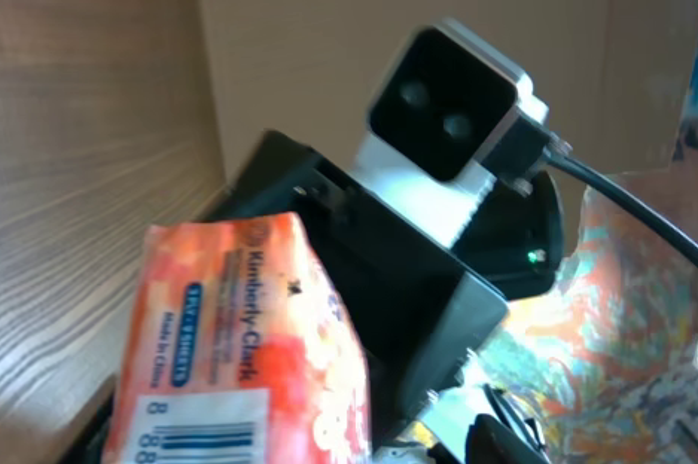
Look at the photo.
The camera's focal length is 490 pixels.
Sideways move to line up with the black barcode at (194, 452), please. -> left by 16 mm
